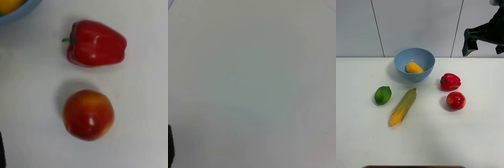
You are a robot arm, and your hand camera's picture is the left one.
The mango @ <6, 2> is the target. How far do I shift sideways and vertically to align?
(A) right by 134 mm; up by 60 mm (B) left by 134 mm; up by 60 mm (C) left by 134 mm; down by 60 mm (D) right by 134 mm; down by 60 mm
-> (B)
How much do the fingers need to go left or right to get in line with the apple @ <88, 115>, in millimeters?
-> Left by 15 mm
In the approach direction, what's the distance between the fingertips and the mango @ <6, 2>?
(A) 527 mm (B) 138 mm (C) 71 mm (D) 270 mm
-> (D)
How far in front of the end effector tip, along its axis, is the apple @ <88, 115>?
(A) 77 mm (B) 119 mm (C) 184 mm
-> (C)
